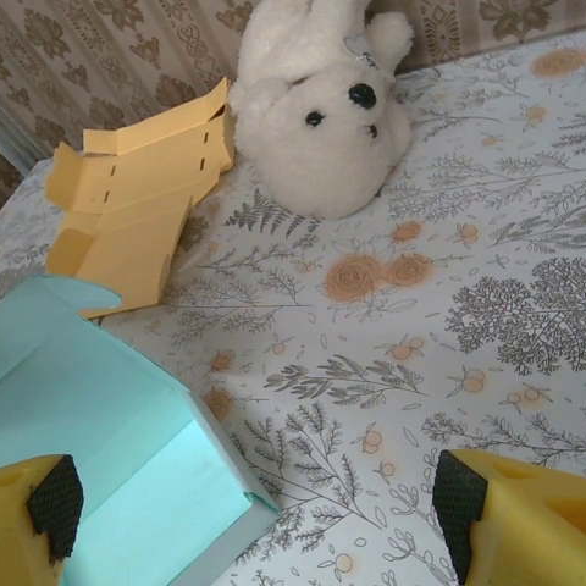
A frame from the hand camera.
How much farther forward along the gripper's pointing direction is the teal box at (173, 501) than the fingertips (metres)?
0.159 m
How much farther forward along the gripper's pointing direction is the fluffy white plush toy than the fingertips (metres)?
0.298 m
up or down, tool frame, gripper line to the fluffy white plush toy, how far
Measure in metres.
0.029 m up
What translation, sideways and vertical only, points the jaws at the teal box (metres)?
0.052 m left and 0.188 m down
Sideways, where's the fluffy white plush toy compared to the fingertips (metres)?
0.054 m right
